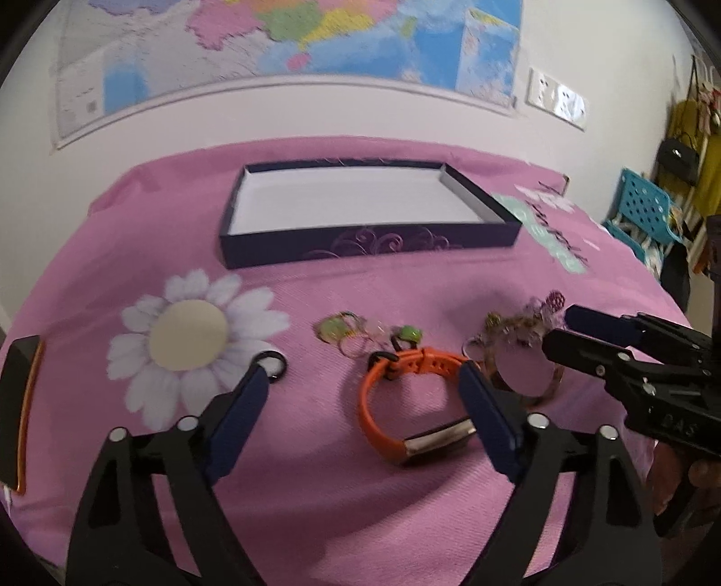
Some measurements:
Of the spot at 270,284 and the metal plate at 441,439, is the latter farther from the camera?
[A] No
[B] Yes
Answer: A
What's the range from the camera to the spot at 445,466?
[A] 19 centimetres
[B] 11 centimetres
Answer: B
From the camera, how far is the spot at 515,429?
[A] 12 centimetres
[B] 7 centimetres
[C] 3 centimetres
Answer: B
